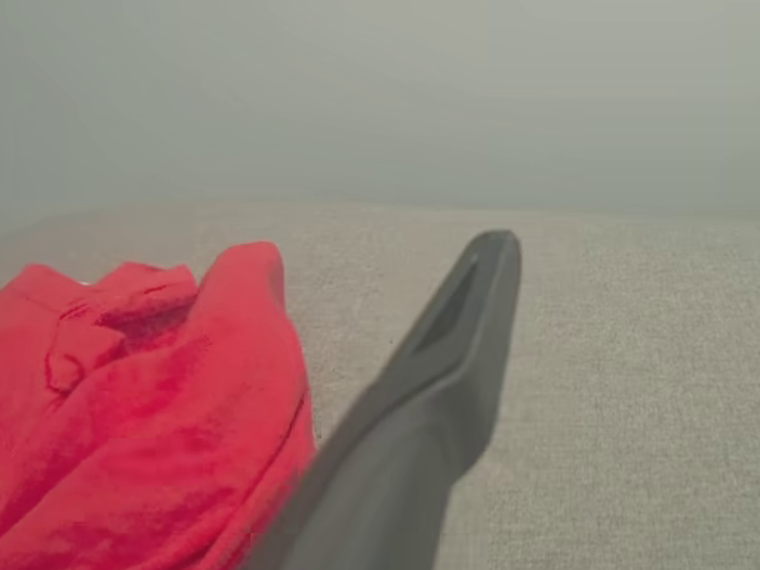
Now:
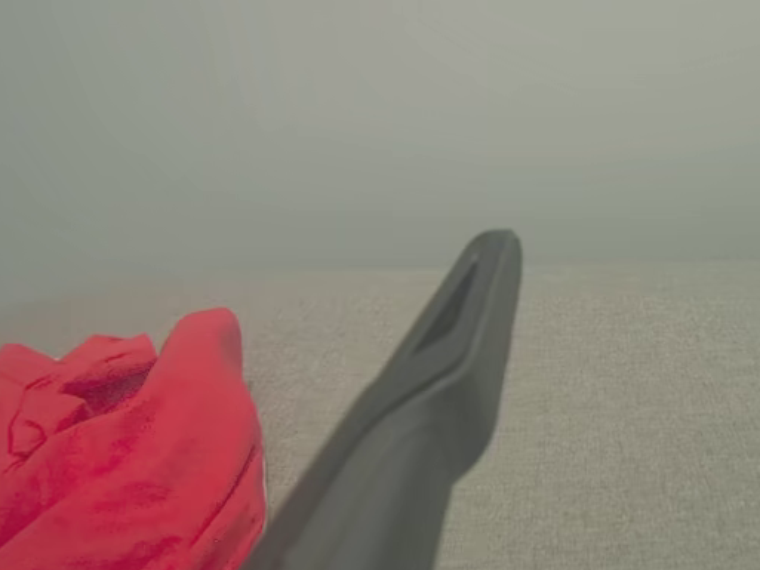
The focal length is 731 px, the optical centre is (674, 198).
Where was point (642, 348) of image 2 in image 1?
[693, 310]
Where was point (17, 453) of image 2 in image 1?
[55, 389]
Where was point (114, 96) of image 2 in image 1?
[132, 5]
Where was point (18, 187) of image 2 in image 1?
[29, 93]
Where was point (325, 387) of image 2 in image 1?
[368, 330]
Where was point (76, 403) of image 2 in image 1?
[115, 337]
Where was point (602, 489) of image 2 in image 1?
[663, 457]
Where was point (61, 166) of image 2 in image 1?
[75, 74]
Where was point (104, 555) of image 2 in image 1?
[156, 506]
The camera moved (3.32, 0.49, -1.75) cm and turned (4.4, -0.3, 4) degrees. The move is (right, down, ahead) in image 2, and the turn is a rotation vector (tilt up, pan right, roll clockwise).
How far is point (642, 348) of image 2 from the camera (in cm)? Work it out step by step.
Match in image 1: (693, 310)
Lens distortion: small
With the camera's turn undone = (693, 310) rotated by (-4.4, 0.3, -4) degrees = (707, 366)
Disparity in x = 707 - 642 = 65 px
Pixels from centre = 707 - 674 = 33 px
Depth = (focal length * move right - pixels from centre * move ahead) / disparity = (731 * 3.32 - 33 * (-1.75)) / 65 = (2426.92 - (-57.75)) / 65 = 2484.67 / 65 = 38.2 cm
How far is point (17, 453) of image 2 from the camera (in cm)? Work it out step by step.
Match in image 1: (55, 389)
Lens distortion: too large to triangulate
Estimated depth: about 24.5 cm
